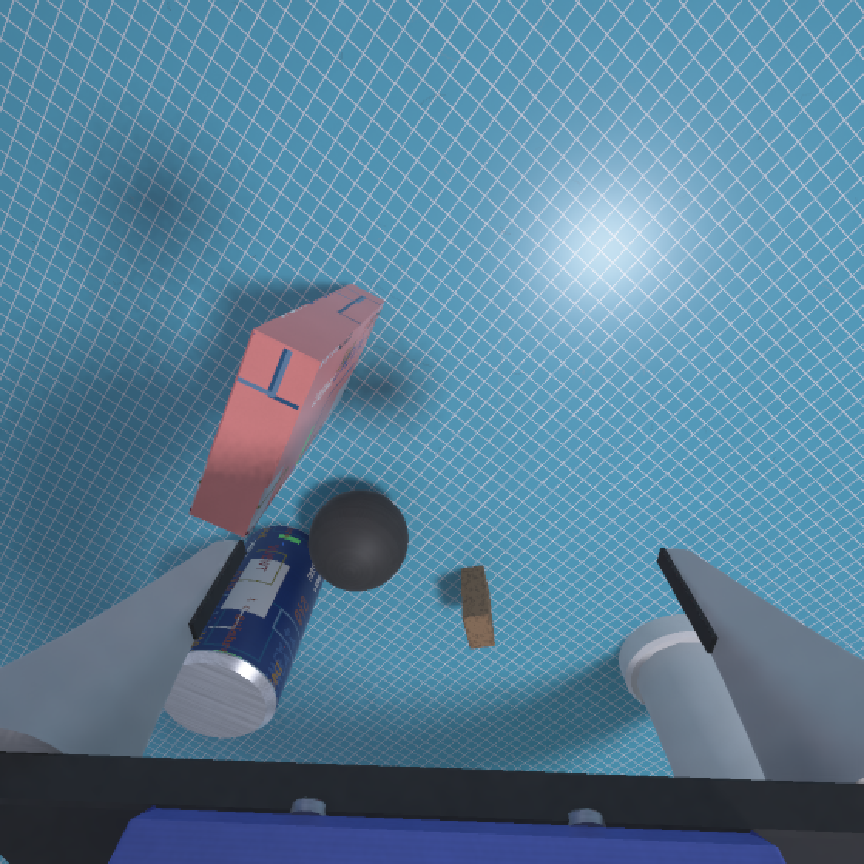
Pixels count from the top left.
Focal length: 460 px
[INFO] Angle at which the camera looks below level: 67°
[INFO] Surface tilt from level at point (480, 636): 0°
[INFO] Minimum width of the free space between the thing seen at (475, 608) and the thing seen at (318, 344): 16 centimetres
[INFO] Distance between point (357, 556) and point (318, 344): 16 centimetres
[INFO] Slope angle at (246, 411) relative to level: 0°
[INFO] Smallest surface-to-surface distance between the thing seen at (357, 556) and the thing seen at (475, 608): 5 centimetres
